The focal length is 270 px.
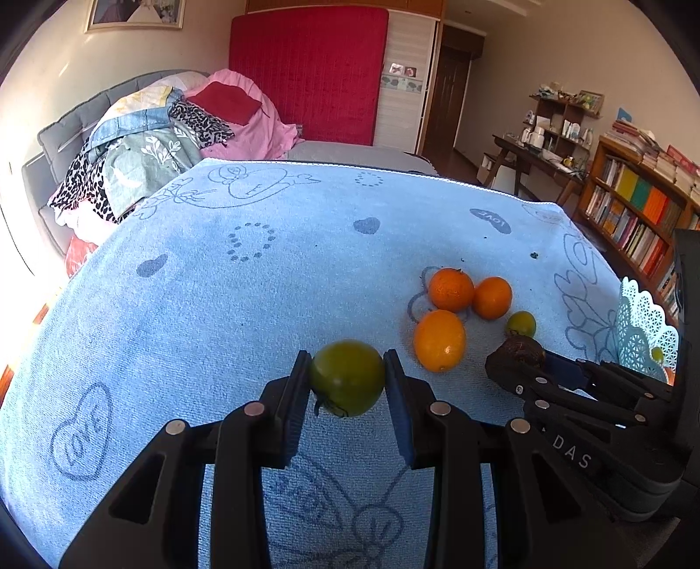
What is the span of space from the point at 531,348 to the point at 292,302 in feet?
0.572

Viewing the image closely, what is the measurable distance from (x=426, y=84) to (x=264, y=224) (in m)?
3.385

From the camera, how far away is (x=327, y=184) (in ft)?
1.224

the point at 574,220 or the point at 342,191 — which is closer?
the point at 342,191

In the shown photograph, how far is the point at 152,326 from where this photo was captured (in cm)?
16.6

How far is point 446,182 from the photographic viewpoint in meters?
0.474

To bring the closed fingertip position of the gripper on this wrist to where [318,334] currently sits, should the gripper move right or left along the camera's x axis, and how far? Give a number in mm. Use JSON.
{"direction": "left", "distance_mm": 20}

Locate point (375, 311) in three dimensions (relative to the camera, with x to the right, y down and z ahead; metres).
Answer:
(0.022, 0.018, 0.208)

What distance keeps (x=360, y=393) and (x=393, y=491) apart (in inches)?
2.82

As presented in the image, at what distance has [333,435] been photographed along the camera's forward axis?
13.6 centimetres

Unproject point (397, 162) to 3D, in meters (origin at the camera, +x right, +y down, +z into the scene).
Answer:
(0.353, -0.881, 1.711)

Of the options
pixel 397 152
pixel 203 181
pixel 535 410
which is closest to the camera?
pixel 535 410

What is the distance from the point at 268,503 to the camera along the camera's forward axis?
10.1 centimetres

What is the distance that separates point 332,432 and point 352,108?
9.952 feet

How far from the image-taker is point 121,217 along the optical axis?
24.39 inches

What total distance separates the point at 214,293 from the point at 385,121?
3242 millimetres

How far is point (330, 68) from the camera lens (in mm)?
2127

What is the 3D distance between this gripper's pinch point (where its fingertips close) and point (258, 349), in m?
0.070

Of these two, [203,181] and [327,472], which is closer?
[327,472]

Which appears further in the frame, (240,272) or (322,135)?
(322,135)

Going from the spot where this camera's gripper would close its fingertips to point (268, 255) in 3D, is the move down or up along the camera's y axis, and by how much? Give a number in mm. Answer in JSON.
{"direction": "up", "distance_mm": 66}

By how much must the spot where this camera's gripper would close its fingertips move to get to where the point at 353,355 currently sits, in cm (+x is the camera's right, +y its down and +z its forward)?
(0.3, -0.8, -2.4)

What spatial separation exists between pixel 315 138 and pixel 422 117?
134.8 cm

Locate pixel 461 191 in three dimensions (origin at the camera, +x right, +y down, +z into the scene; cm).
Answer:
(21.0, -17.9, 44.2)

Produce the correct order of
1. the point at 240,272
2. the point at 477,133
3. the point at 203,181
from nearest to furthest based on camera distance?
the point at 240,272, the point at 203,181, the point at 477,133

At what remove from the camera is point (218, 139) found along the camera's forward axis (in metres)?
0.939

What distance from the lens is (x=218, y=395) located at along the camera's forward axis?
5.53 inches
